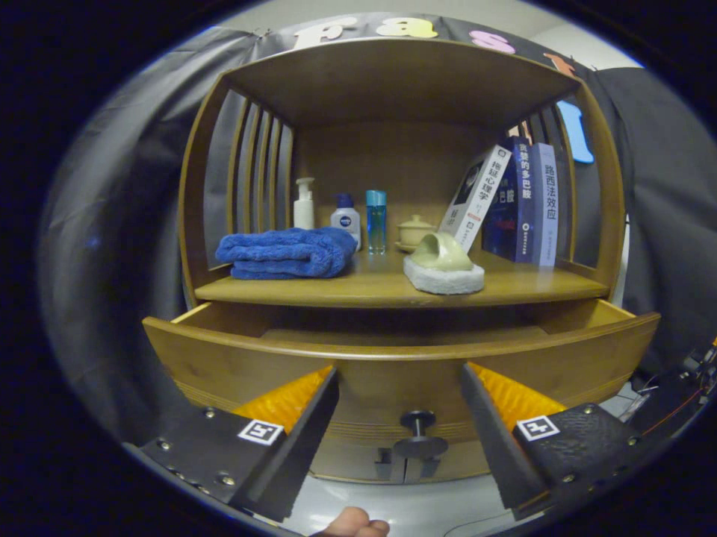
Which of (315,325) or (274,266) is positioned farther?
(315,325)

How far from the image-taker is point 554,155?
0.275 meters

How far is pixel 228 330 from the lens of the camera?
0.290m

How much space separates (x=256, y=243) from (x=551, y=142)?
20.19 inches

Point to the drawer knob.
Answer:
(418, 422)

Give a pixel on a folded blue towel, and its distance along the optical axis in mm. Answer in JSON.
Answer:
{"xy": [288, 253], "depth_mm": 279}

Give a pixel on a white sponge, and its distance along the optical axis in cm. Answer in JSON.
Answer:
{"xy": [446, 282], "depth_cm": 21.6}

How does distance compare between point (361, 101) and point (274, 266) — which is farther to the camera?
point (361, 101)

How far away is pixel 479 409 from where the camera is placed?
88 mm

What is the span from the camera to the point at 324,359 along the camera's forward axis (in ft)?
0.466

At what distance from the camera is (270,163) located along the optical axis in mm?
442

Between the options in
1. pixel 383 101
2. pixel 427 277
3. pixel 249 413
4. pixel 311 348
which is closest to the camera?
pixel 249 413

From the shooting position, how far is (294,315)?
1.426 ft

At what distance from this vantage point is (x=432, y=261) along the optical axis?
0.802 ft

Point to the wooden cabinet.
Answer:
(396, 81)

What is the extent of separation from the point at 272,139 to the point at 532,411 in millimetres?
594

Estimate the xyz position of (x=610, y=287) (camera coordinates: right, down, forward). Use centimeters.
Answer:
(31.4, 2.3, 18.3)

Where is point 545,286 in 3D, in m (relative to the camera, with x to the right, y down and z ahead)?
(0.211, 0.022, 0.219)

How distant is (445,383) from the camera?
13.2cm

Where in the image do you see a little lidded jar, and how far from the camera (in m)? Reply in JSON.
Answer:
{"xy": [414, 231], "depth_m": 0.443}

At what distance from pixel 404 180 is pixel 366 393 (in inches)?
20.22

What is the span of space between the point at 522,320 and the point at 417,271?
11.03 inches
